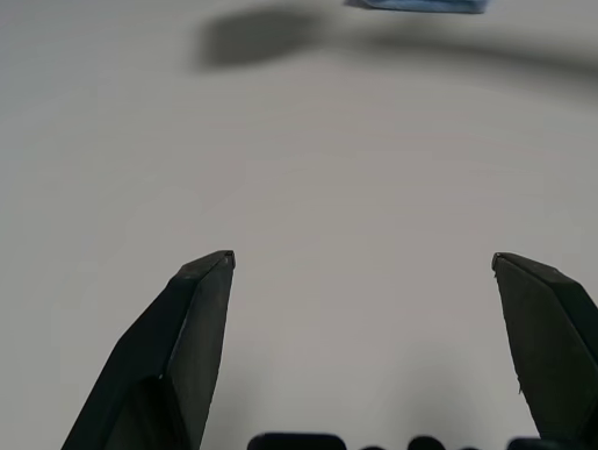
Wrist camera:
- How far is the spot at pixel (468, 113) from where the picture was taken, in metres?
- 0.322 metres
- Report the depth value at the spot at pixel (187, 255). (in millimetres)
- 251 millimetres
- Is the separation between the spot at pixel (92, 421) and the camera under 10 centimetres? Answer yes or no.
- yes
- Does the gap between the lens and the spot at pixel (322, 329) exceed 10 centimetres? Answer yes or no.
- yes
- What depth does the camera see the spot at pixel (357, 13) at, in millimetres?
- 483 millimetres
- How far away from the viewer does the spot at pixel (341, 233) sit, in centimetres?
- 24.6 centimetres
